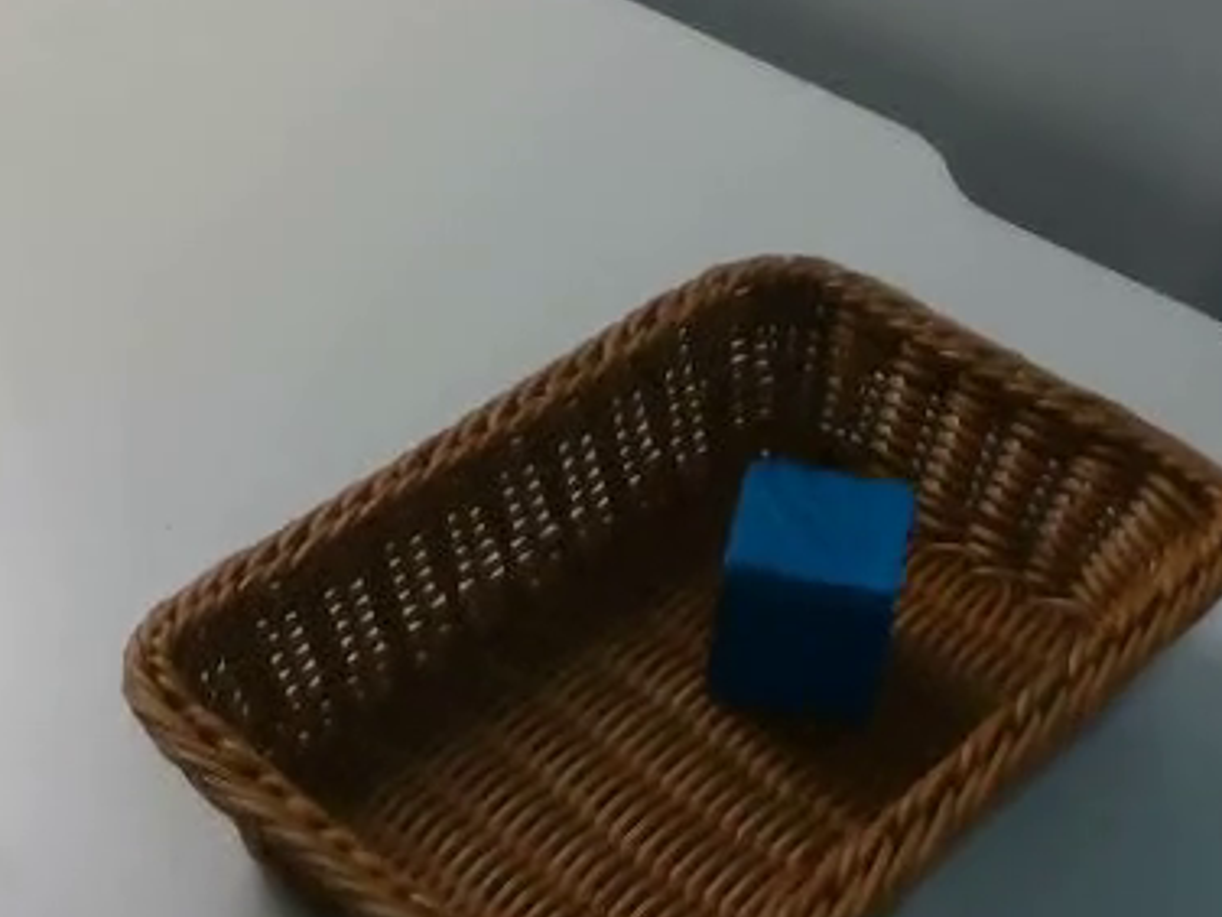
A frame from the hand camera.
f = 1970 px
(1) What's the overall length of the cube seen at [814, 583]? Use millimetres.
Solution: 70mm
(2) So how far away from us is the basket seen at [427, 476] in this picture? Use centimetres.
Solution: 56.5cm
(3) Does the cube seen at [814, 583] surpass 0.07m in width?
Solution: nope
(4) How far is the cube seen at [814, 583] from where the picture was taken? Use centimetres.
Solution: 54.0cm
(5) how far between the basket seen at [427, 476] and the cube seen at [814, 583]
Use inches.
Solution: 4.5in
